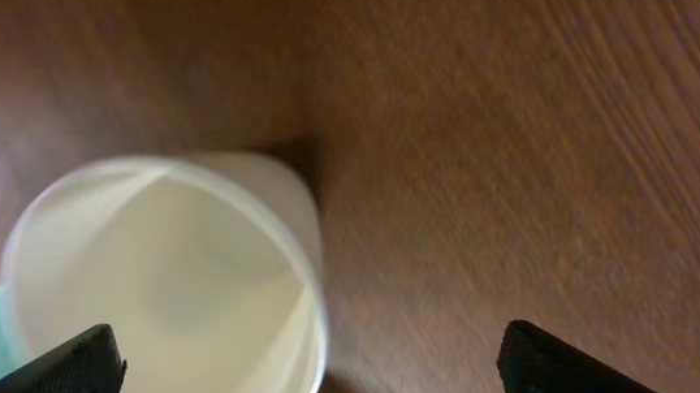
Is the white cup less than 46 millimetres from where the fingers end? Reply YES or NO.
Answer: NO
